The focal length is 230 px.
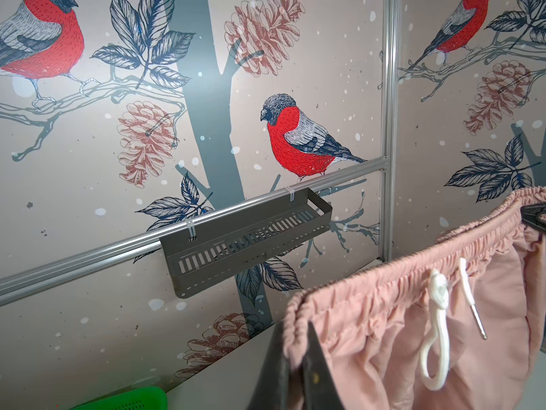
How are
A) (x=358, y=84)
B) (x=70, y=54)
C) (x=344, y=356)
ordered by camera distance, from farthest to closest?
(x=358, y=84)
(x=70, y=54)
(x=344, y=356)

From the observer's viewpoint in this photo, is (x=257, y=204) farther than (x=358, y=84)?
No

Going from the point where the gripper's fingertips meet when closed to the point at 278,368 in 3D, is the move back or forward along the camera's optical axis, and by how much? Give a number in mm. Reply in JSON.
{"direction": "back", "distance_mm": 25}

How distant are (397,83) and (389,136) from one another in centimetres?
16.7

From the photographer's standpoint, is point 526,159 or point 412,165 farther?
point 412,165

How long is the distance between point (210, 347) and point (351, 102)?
2.777 feet

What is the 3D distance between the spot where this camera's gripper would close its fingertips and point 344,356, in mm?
52

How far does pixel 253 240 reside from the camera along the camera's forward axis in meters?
0.61

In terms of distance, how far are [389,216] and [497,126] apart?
463 millimetres

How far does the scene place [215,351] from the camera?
28.56 inches

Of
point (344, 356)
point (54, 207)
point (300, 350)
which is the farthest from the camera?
point (54, 207)

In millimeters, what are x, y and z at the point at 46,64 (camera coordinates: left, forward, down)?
(386, 426, -227)

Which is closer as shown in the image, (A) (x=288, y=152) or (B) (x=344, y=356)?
(B) (x=344, y=356)

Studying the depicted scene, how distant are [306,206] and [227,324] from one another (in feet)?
1.36

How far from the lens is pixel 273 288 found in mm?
783

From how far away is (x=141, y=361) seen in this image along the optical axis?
0.63m

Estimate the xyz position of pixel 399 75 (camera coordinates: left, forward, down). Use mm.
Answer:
(-435, 740, -414)

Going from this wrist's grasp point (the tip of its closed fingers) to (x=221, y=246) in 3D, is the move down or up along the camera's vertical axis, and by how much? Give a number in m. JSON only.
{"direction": "down", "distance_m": 0.046}

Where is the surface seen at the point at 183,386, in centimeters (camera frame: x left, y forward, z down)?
(23.8, 66.1, 46.1)

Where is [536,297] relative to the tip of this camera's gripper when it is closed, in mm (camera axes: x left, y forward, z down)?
(-299, 148, 52)

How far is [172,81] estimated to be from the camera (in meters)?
0.52

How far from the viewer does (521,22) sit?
0.46m

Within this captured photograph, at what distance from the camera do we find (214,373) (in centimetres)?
67.4

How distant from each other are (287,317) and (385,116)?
895mm

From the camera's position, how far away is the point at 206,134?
22.65 inches

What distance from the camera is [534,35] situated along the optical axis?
0.44 metres

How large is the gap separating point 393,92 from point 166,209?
31.63 inches
